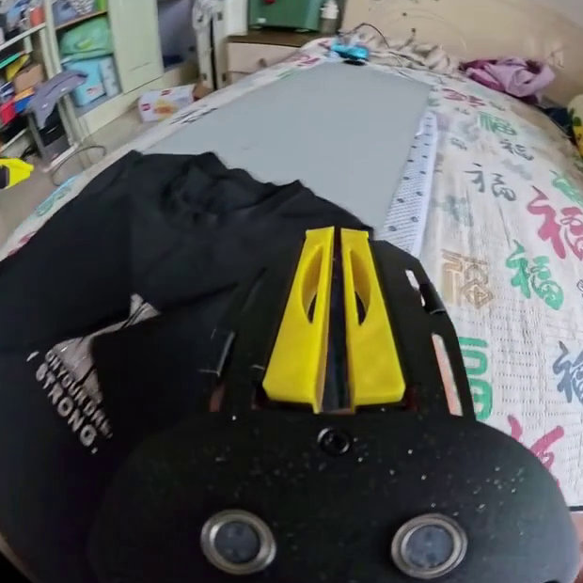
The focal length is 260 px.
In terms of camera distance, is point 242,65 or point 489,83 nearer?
point 489,83

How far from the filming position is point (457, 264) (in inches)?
13.55

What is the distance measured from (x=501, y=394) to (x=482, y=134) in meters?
0.810

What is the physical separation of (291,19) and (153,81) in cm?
156.7

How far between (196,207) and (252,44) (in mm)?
1741

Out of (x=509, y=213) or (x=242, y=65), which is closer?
(x=509, y=213)

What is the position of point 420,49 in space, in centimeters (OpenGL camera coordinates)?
(74.1, 144.6, -101.4)

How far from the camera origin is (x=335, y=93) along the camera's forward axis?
684 mm

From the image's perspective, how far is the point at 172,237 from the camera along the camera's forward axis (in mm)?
362

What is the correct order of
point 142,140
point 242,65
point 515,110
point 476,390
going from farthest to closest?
point 242,65 > point 515,110 > point 142,140 > point 476,390

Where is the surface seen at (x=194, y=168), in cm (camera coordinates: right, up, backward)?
(-18.5, 21.3, -43.5)

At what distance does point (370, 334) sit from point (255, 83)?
1072mm

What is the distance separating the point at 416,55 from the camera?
3.284ft

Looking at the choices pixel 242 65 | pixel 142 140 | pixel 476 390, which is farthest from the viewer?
pixel 242 65

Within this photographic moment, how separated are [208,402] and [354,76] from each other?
120.3cm

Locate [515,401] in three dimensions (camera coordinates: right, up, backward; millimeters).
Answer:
(259, -151, -235)

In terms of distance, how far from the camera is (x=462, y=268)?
34.0 cm

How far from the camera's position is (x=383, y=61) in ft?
3.369

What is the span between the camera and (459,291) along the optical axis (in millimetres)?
321

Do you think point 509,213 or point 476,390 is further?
point 509,213

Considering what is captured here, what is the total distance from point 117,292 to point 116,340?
0.069 metres

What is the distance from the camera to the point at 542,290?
30.3 cm

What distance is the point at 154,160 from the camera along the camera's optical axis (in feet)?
1.499
